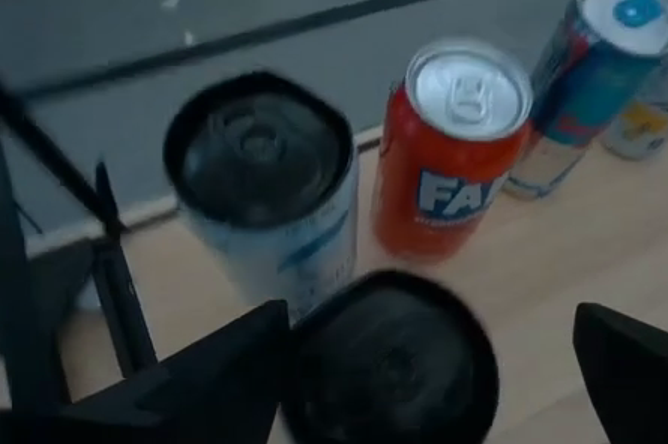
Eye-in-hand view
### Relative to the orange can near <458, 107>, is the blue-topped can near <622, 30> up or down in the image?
Up

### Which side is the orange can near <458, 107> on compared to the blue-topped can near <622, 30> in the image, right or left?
Left

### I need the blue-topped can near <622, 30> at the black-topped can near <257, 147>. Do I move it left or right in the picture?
Left

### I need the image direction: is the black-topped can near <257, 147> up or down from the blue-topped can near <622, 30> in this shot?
Down

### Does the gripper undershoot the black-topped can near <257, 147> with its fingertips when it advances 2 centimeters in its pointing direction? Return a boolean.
True

